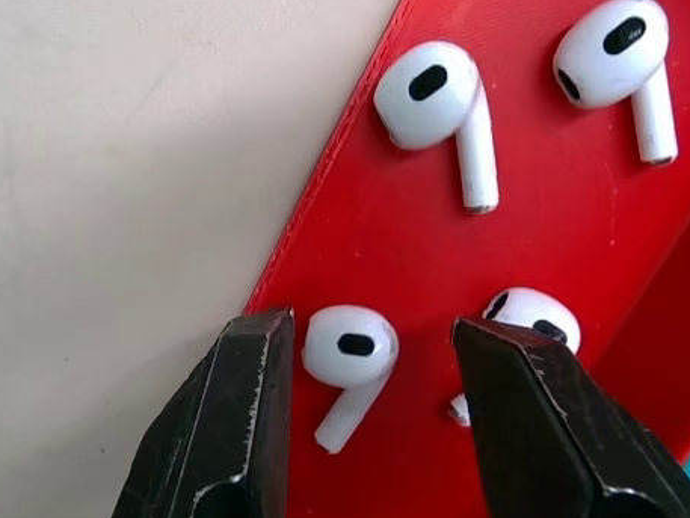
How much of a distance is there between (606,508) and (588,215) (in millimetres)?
66

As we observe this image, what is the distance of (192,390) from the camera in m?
0.074

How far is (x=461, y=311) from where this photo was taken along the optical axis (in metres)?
0.115

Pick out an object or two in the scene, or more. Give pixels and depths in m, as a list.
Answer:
- earbuds (345, 357): 0.100 m

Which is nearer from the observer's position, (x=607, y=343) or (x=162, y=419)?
(x=162, y=419)

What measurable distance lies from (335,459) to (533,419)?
0.053 metres

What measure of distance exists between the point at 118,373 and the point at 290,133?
0.056 metres

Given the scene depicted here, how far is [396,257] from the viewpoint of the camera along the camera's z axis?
4.38 inches

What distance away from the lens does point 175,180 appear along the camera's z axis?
10.7 centimetres

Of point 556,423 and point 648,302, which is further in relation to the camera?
point 648,302

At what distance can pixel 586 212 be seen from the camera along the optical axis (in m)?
0.115

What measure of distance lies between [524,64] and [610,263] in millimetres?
42

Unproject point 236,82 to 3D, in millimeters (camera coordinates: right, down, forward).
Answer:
(-19, -31, 106)

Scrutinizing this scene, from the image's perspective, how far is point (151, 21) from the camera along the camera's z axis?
0.335ft

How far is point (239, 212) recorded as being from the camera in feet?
0.359

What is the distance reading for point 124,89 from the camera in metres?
0.103

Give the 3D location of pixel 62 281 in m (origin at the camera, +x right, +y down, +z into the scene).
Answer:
(-0.052, 0.004, 0.108)
